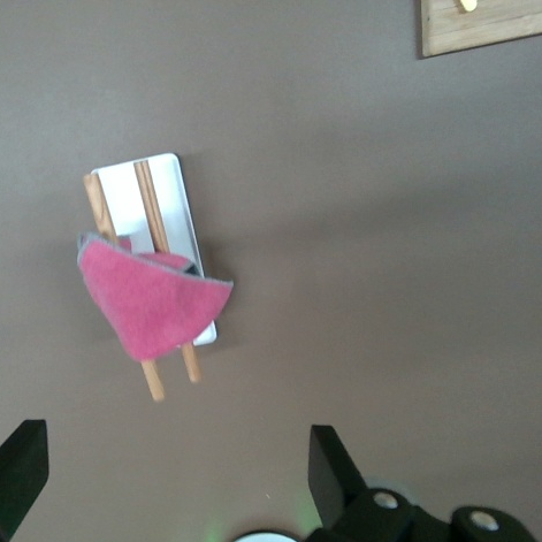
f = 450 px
Operator: Picture-wise, does getting the white tray at (178,196) to the cloth at (152,302) require moving it down or up?
(1) down
(2) up
Robot: (1)
Operator: Does the cloth at (152,302) measure narrower than 0.06 metres?
(1) No
(2) Yes
Robot: (1)
